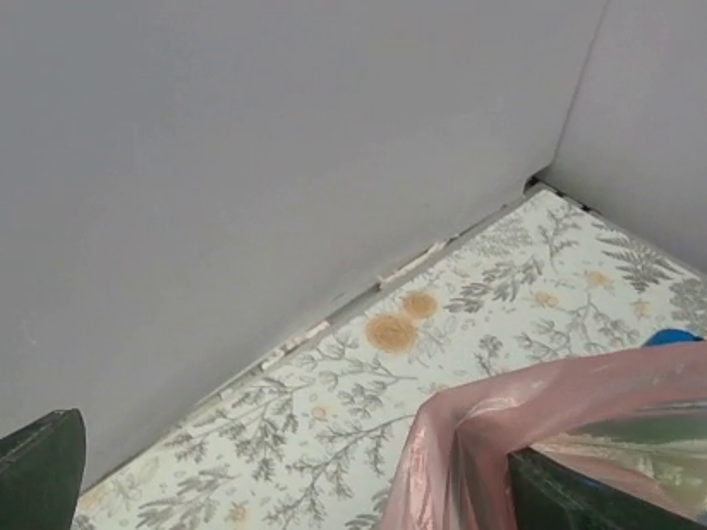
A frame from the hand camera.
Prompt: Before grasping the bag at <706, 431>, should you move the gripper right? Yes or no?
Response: yes

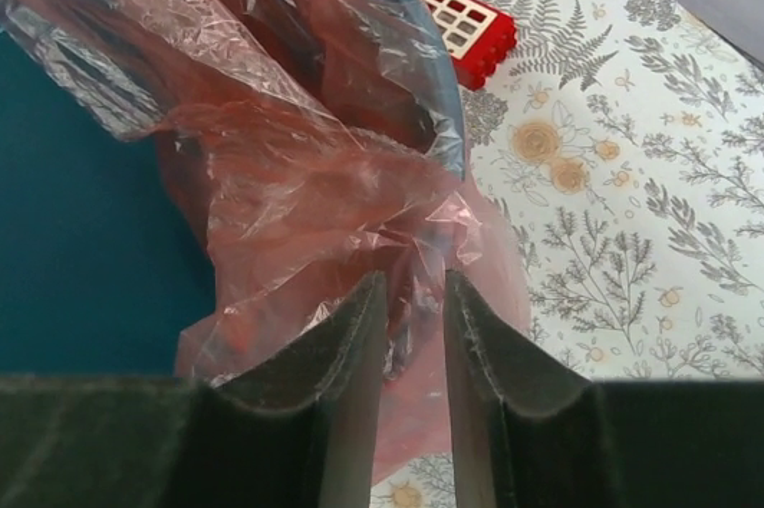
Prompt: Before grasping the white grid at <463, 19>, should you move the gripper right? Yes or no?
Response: yes

